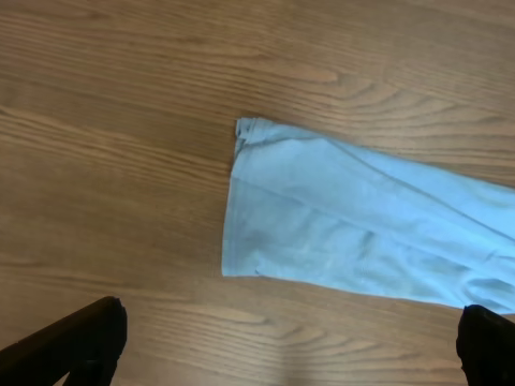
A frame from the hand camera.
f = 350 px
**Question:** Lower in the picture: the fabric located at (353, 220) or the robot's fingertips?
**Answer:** the robot's fingertips

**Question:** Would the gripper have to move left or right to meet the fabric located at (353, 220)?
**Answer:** right

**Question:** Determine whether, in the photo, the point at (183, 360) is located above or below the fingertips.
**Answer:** below

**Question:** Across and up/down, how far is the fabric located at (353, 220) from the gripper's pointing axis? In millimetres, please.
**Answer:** right: 65 millimetres, down: 122 millimetres

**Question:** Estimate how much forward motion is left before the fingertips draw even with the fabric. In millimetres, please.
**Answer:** roughly 260 millimetres

